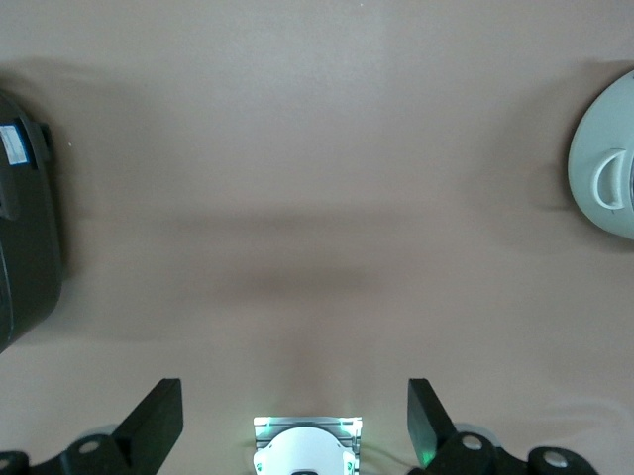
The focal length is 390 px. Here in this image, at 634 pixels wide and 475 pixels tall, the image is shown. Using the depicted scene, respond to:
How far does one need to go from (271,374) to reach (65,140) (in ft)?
1.58

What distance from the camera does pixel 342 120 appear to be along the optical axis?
541 millimetres

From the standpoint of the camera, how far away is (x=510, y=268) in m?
0.62

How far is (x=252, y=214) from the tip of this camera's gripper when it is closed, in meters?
0.44

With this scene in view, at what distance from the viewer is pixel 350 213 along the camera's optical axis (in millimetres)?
583

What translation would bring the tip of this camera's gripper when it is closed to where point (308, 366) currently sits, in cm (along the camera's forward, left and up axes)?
(49.7, 1.0, -15.3)

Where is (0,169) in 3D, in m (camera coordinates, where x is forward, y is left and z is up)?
(0.411, 0.345, 0.078)

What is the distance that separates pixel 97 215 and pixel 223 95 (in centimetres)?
26.0

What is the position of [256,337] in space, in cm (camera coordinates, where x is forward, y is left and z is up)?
(64.1, 10.7, -16.1)

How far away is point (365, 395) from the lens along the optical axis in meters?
0.68

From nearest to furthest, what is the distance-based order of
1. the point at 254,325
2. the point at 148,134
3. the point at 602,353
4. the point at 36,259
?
the point at 36,259, the point at 148,134, the point at 254,325, the point at 602,353

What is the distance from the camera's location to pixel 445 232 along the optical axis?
59.8 cm

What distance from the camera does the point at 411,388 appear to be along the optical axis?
5.92 inches

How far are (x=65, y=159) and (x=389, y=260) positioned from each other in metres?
0.50

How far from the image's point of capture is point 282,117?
537mm

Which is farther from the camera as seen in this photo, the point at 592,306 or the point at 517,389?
the point at 517,389

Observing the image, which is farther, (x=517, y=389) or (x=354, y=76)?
(x=517, y=389)

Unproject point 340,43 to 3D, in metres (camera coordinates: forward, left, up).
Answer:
(0.511, -0.027, 0.266)

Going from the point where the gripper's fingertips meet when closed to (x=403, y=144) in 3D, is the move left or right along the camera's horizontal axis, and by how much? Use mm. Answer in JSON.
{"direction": "right", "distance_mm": 131}

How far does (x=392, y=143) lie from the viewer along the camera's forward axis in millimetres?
554

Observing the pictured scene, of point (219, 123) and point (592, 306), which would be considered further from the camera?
point (592, 306)

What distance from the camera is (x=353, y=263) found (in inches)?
23.91

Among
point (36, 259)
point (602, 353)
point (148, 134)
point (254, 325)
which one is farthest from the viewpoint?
point (602, 353)

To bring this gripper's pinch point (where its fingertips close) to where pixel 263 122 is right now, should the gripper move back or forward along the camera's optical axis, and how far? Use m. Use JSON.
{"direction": "forward", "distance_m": 0.373}

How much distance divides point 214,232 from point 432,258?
0.34m

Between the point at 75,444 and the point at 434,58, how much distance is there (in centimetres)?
56.3

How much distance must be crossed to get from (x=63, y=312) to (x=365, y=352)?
498mm
